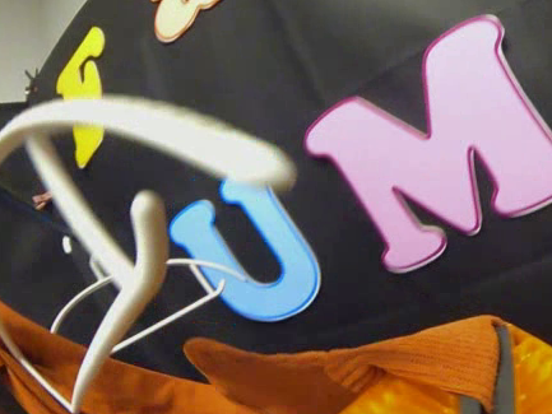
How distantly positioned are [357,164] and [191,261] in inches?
18.48

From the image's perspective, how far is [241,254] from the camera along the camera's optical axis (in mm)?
803

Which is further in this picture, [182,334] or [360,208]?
[182,334]

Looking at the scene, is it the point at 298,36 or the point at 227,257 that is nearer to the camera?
the point at 298,36

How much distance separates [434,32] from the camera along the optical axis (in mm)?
509

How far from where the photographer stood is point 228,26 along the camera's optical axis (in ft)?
2.434

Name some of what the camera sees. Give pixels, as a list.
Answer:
- bare hanger (168,302)
- garment (417,366)
- white hanger (148,246)

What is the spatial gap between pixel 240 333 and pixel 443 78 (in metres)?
0.706

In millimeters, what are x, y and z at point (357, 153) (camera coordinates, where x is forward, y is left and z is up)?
(614, -126, 93)

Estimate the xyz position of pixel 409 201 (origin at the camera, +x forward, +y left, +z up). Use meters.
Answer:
(0.581, -0.198, 0.008)

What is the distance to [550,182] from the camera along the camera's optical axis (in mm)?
452

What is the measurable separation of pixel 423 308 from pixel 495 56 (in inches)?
17.93

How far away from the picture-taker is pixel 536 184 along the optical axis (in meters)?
0.464

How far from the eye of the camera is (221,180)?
2.615ft

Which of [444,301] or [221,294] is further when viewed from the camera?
[221,294]

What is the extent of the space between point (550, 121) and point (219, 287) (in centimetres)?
72.0

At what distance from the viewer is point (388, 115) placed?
57.3 centimetres

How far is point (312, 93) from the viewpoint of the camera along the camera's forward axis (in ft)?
2.121
